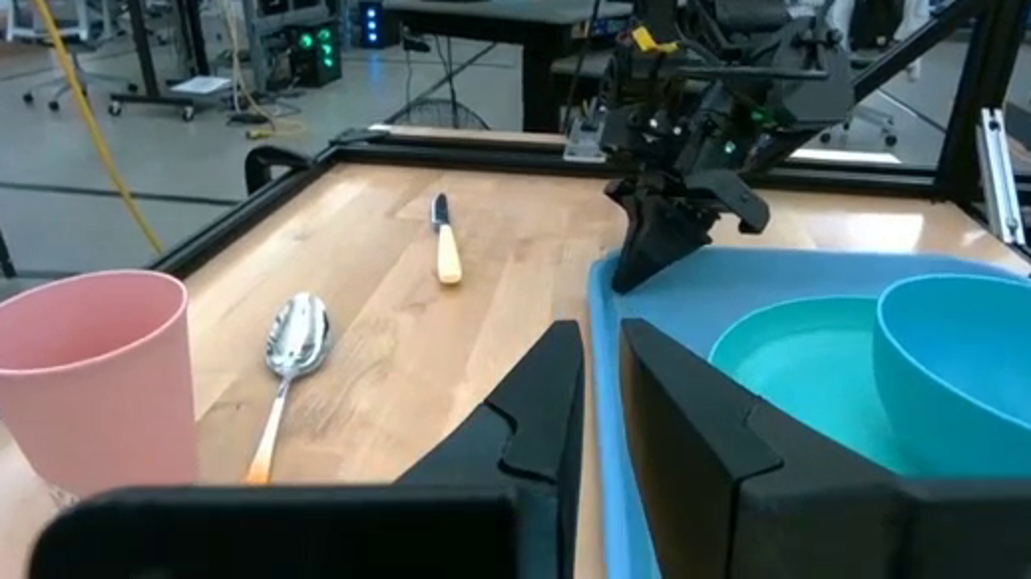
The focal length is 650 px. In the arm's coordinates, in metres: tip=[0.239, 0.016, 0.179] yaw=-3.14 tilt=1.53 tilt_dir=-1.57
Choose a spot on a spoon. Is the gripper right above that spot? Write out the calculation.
Spoon: pixel (299, 327)
Going straight down, the gripper lands: below the image
Error right in the image ~ -0.161 m
Error up in the image ~ 0.273 m
Image right, in the arm's axes = (cos(yaw), sin(yaw)) = (cos(-3.14), sin(-3.14)) = (-1.000, -0.002)
Image up, in the arm's axes = (-sin(yaw), cos(yaw)) = (0.002, -1.000)
Move = error right * image right + error up * image up = -0.161 * (-1.000, -0.002) + 0.273 * (0.002, -1.000) = (0.162, -0.273) m
Goal = tip + move = (0.239, 0.016) + (0.162, -0.273) = (0.401, -0.257) m
Distance to move = sqrt(0.162**2 + (-0.273)**2) = 0.317 m
Lined up (within 0.02 m)? 0.317 >= 0.02, so no
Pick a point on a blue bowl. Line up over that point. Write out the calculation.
Blue bowl: pixel (1020, 373)
Going straight down, the gripper lands: below the image
Error right in the image ~ 0.268 m
Error up in the image ~ 0.211 m
Image right, in the arm's axes = (cos(yaw), sin(yaw)) = (cos(-3.14), sin(-3.14)) = (-1.000, -0.002)
Image up, in the arm's axes = (-sin(yaw), cos(yaw)) = (0.002, -1.000)
Move = error right * image right + error up * image up = 0.268 * (-1.000, -0.002) + 0.211 * (0.002, -1.000) = (-0.268, -0.212) m
Goal = tip + move = (0.239, 0.016) + (-0.268, -0.212) = (-0.029, -0.196) m
Distance to move = sqrt((-0.268)**2 + (-0.212)**2) = 0.342 m
Already lined up (within 0.02 m)? 0.342 >= 0.02, so no
